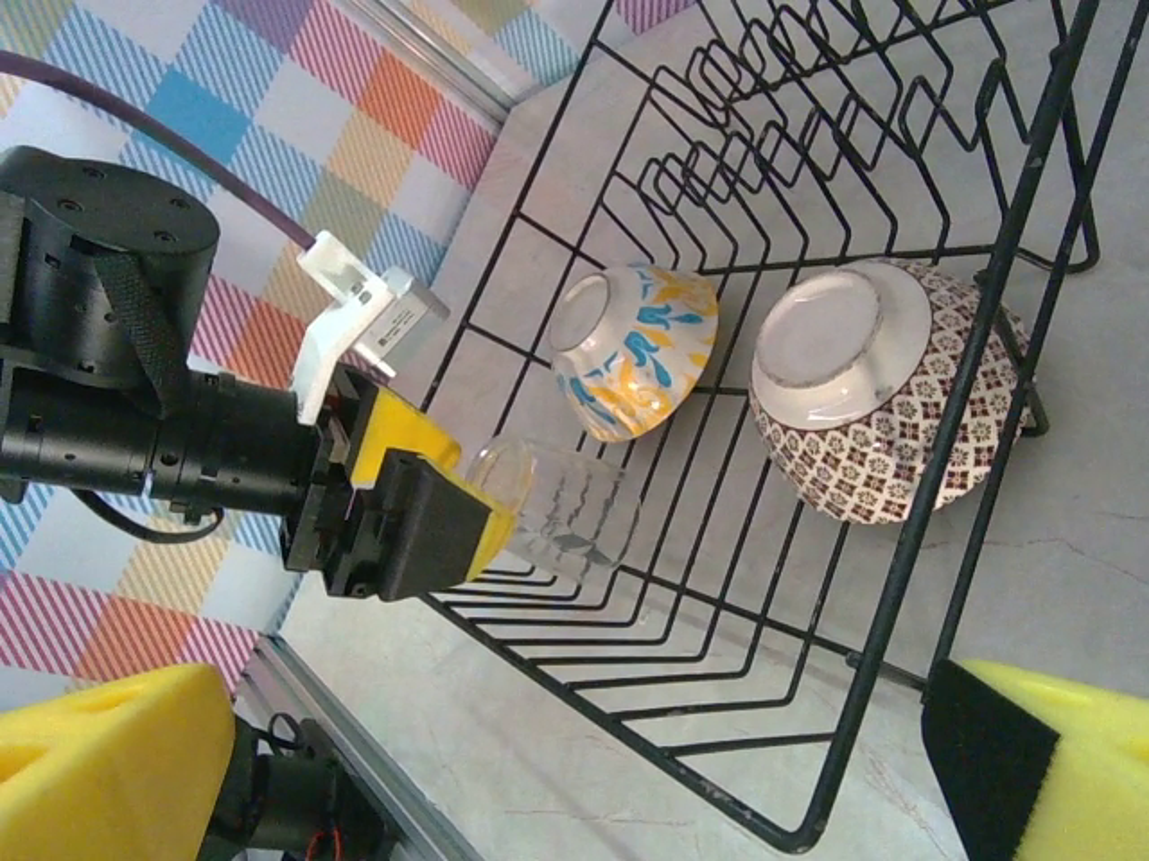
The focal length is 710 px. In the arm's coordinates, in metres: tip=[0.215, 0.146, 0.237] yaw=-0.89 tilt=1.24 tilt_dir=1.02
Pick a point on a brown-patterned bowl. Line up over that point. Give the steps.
Brown-patterned bowl: at (860, 386)
Going straight down, the gripper lands at: (1079, 850)
Gap right in the image ≈ 0.005 m, after correcting for the viewing angle (in raw pixels, the point is left of the landing spot)
Gap up in the image ≈ 0.140 m
Image right, in the arm's axes = (cos(yaw), sin(yaw)) = (cos(-0.89), sin(-0.89)) = (0.629, -0.777)
Image up, in the arm's axes = (-sin(yaw), cos(yaw)) = (0.777, 0.629)
Move = gap right * image right + gap up * image up = 0.005 * (0.629, -0.777) + 0.140 * (0.777, 0.629) = (0.112, 0.084) m
Goal = tip + move = (0.215, 0.146) + (0.112, 0.084) = (0.327, 0.230) m
Length of the move = sqrt(0.112^2 + 0.084^2) = 0.140 m
Already lined up (within 0.02 m)? 0.140 >= 0.02, so no
